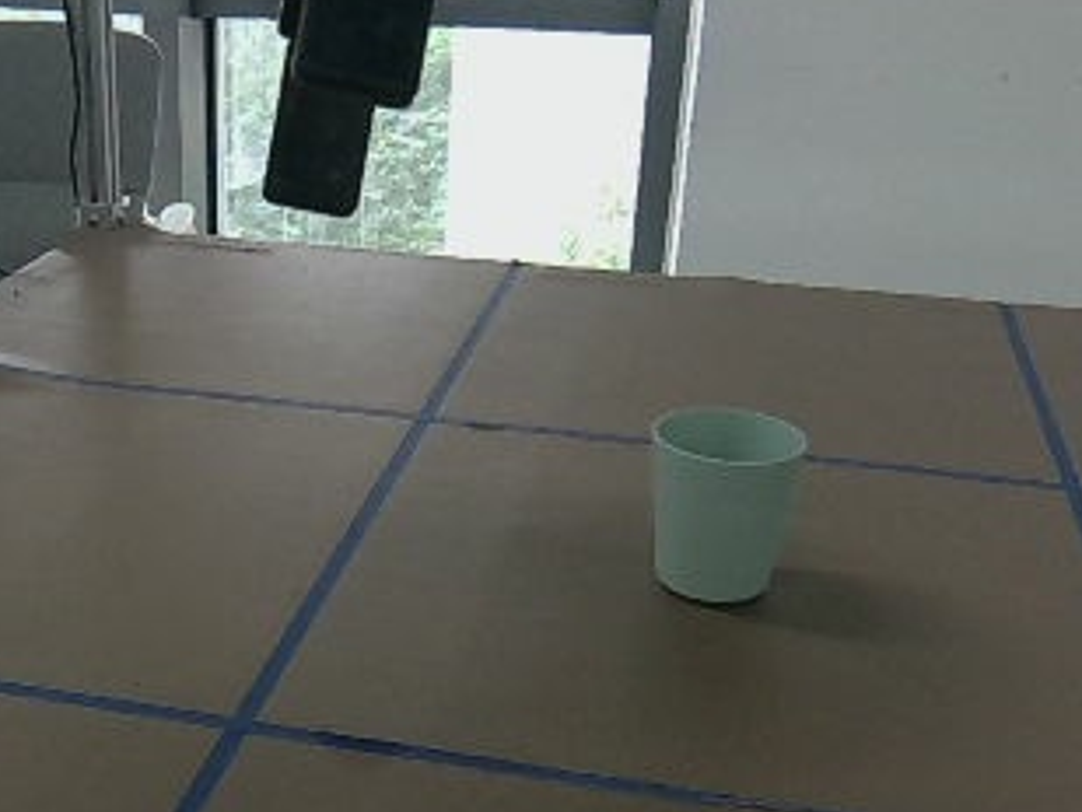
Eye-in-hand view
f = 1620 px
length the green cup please 10.2 cm
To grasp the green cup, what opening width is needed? 6.9 cm
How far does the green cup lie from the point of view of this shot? 80.2 cm
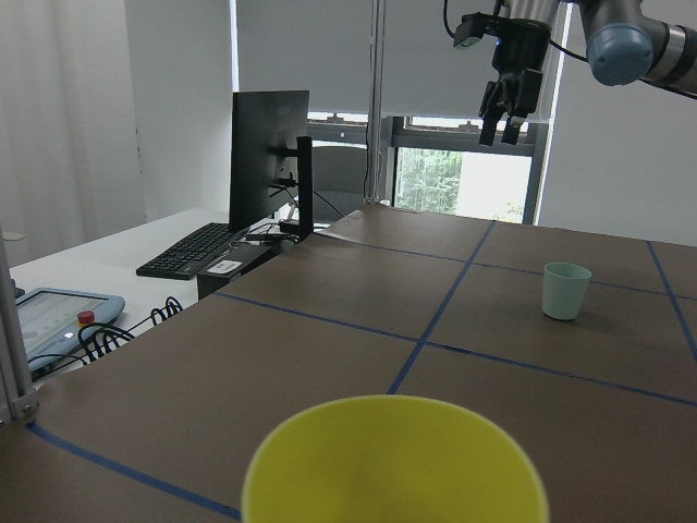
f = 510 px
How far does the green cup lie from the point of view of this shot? 85.7 cm
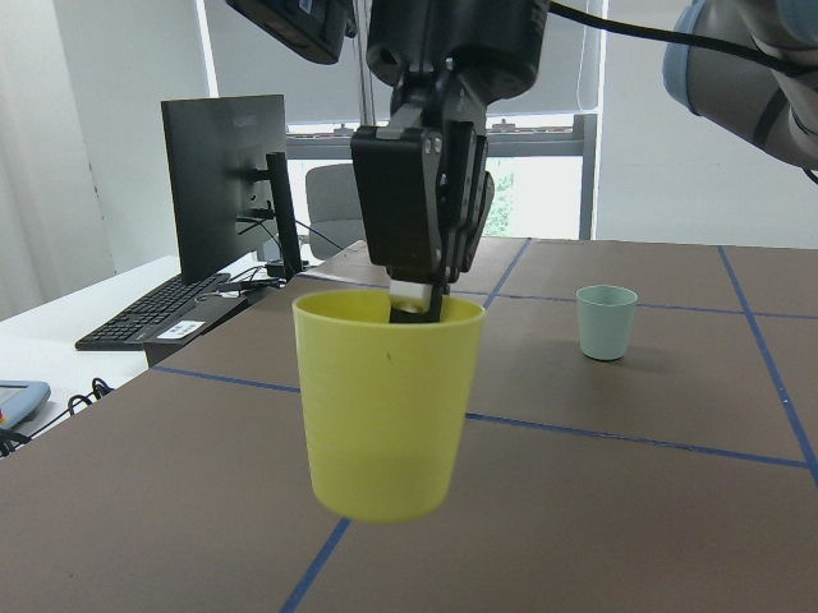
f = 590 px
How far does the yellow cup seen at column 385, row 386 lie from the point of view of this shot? 23.9 cm
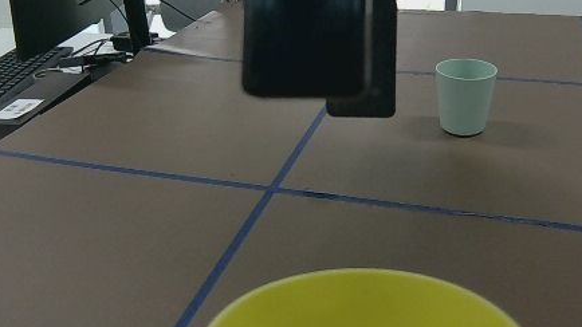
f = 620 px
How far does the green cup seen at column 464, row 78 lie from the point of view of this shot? 82.8 cm
